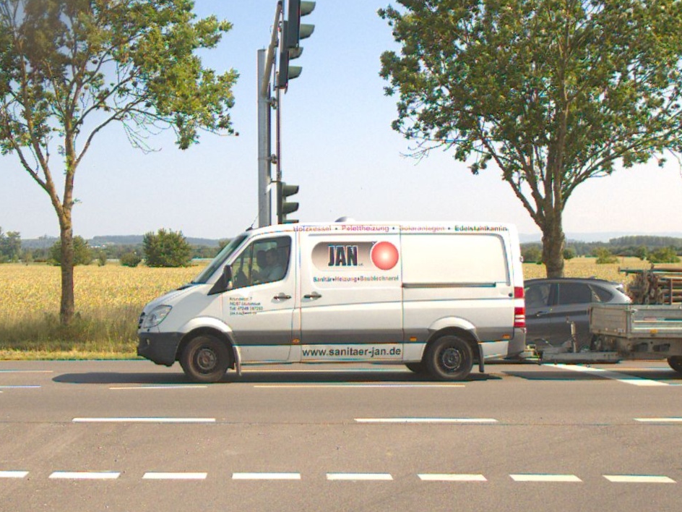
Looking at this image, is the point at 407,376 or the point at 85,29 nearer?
the point at 407,376

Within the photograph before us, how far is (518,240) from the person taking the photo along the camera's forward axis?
58.3 ft

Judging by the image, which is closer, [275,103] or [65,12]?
[275,103]

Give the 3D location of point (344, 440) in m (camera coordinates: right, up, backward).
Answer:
(0.04, -1.61, -10.75)

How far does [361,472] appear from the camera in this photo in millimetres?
8942

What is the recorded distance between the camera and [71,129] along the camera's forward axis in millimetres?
32292

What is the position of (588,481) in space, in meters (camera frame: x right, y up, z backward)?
(1.79, -1.57, -8.65)

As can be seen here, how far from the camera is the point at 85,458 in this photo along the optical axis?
9487 millimetres

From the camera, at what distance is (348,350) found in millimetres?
17239

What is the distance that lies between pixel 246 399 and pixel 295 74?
336 inches

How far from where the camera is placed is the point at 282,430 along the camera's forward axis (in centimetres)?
1137

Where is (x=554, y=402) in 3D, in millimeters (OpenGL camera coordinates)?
(2553, -1677, -14233)

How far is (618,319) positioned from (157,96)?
59.8 ft

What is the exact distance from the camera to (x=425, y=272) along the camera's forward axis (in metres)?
17.5

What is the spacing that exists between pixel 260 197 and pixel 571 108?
37.3 feet

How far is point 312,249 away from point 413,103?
17.0 m

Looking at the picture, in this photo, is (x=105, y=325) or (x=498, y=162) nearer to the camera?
(x=105, y=325)

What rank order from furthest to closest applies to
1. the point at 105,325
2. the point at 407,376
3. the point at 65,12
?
the point at 65,12, the point at 105,325, the point at 407,376

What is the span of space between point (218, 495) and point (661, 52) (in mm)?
25372

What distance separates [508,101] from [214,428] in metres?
23.0

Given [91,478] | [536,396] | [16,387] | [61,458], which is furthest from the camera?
[16,387]

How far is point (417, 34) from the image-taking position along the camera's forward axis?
33.4 metres

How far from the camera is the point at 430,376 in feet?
59.6
